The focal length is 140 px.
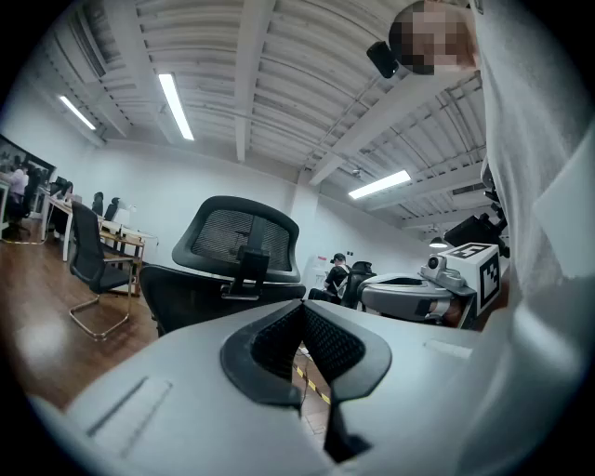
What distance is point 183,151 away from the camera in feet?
6.92

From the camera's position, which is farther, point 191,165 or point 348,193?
point 348,193

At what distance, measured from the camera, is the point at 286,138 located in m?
2.15

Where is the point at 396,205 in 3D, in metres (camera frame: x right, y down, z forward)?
(2.772, -0.834, 3.478)

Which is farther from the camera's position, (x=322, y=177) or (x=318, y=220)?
(x=318, y=220)

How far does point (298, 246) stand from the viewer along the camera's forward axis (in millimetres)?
2763

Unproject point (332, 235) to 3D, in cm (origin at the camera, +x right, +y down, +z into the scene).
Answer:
(80.1, 1.1, 330.5)

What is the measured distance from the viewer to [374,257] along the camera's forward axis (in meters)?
3.77

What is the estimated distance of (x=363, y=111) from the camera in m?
1.32

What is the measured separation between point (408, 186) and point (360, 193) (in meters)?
1.34

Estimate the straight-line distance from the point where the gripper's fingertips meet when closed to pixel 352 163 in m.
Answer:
2.25

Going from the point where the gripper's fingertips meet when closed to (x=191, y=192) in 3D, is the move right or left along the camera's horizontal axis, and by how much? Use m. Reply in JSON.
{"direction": "left", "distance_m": 2.088}

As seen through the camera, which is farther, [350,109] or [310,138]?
[310,138]

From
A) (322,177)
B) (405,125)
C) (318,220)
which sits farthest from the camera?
(318,220)

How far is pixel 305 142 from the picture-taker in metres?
2.16

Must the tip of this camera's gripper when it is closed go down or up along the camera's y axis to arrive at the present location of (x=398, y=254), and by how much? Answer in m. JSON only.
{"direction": "down", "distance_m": 0.602}

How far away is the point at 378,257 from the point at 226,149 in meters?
4.79

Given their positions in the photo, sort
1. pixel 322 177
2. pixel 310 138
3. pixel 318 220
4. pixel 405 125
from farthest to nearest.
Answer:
pixel 318 220 → pixel 322 177 → pixel 310 138 → pixel 405 125

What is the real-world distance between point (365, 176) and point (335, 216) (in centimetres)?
116.5

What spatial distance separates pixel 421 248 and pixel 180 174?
8.20m

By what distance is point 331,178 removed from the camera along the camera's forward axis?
3118 millimetres

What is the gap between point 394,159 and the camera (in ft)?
6.36

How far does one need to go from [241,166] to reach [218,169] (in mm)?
464

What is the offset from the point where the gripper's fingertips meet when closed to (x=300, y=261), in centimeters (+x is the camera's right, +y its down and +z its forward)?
(2.7, 47.7, 265.0)

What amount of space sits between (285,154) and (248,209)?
2.73 meters

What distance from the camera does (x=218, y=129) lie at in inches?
79.25

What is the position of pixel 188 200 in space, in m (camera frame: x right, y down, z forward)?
(-2.136, -0.674, 2.254)
